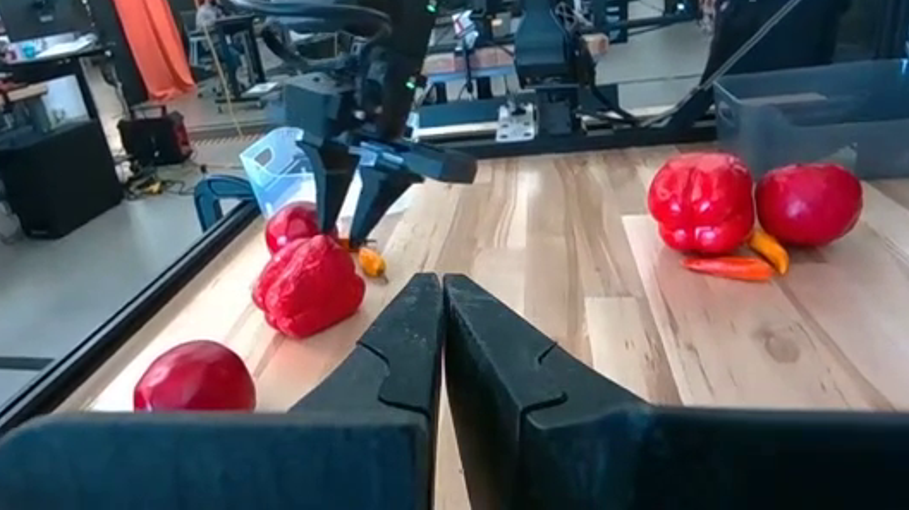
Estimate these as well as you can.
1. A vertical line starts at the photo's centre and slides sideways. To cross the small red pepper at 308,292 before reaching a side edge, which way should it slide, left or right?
Left.
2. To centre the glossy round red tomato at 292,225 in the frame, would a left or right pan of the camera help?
Left.
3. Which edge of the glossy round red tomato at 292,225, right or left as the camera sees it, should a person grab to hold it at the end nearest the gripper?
Right.
